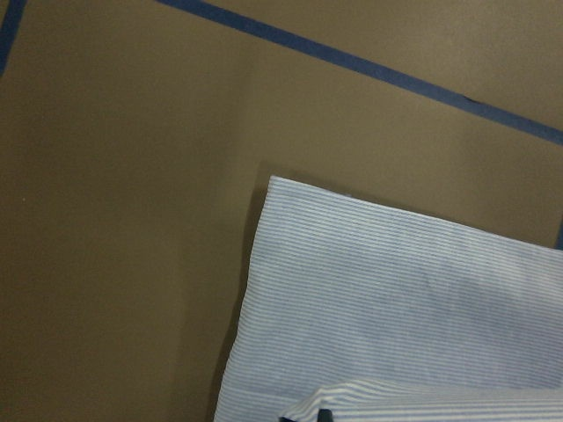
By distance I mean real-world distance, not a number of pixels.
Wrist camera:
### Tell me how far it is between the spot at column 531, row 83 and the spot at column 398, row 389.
231 millimeters

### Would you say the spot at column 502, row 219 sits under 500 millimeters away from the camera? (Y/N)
Y

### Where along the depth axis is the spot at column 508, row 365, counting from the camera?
279 millimeters

